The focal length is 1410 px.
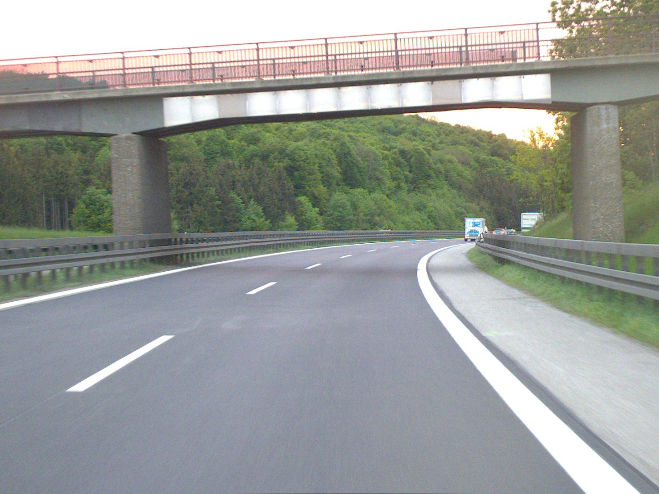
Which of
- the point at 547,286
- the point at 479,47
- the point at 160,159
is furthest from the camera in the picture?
the point at 160,159

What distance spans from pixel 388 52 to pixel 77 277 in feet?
46.8

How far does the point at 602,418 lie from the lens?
36.9 feet

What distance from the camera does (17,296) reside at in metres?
28.7

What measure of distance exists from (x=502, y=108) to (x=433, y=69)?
17.3 ft

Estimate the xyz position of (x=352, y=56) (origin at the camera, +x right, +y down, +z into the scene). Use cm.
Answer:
(74, -609, 4533)

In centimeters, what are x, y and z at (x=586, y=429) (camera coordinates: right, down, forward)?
(193, 136, 1057)

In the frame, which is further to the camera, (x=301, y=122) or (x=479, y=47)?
(x=301, y=122)

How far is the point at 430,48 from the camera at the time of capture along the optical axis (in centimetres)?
4488

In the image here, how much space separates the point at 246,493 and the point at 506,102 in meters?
37.8

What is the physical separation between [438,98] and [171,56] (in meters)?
8.86

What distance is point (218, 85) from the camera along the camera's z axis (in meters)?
45.7

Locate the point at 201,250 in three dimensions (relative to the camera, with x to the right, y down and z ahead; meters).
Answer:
(-4.66, 0.13, 51.30)

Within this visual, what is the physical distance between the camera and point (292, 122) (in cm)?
5052

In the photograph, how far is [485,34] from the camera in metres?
44.6

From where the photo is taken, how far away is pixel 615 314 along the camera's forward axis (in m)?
21.8

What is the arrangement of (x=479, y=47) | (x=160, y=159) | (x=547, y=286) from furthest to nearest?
1. (x=160, y=159)
2. (x=479, y=47)
3. (x=547, y=286)

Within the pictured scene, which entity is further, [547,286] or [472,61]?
[472,61]

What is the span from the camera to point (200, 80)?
151 feet

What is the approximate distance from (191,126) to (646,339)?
103ft

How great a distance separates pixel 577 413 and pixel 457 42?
112 ft

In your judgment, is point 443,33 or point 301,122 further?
point 301,122

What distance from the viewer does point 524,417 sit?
11238mm
